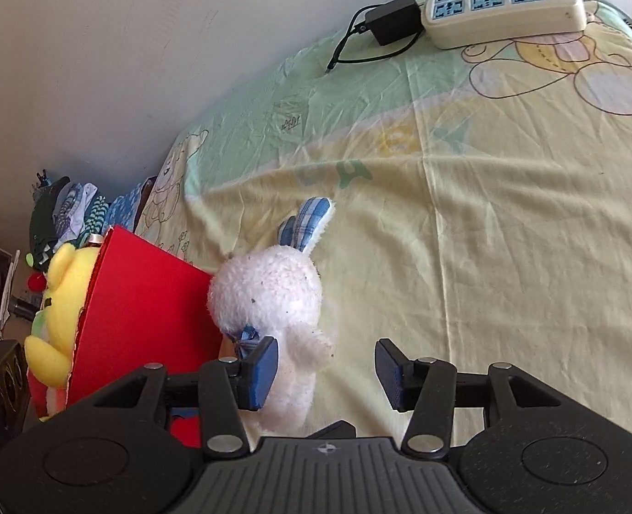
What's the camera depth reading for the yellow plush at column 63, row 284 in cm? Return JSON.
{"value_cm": 20}

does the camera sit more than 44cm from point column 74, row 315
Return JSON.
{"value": false}

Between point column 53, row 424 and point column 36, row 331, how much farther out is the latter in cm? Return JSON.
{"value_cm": 27}

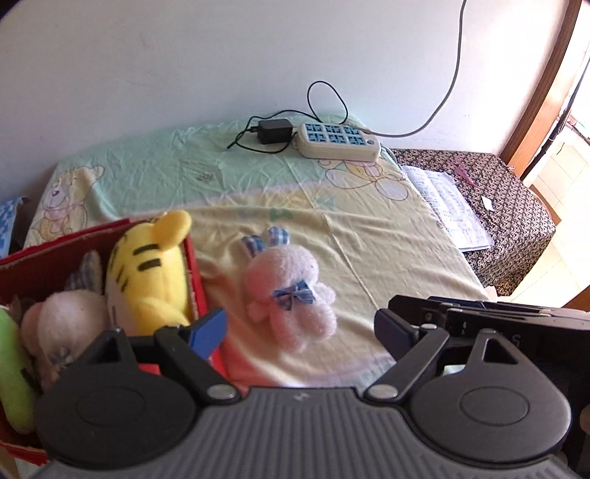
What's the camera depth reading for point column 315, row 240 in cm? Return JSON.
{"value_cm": 40}

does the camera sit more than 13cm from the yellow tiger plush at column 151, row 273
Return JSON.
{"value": true}

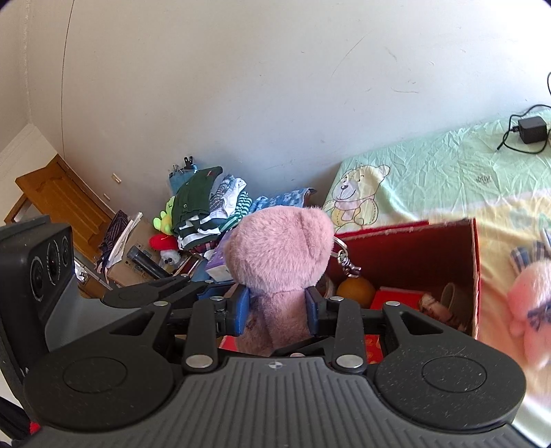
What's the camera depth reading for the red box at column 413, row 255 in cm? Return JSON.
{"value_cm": 28}

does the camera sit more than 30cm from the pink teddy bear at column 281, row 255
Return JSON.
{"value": false}

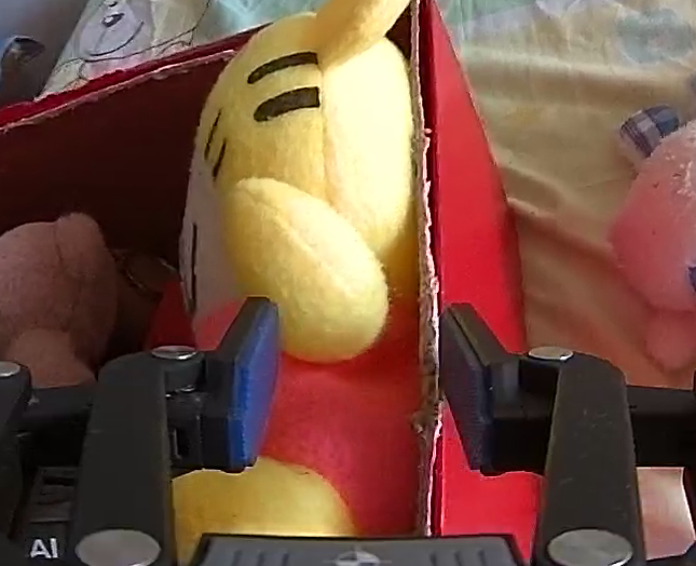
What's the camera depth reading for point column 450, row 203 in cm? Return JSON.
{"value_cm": 22}

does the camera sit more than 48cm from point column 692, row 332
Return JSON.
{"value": false}

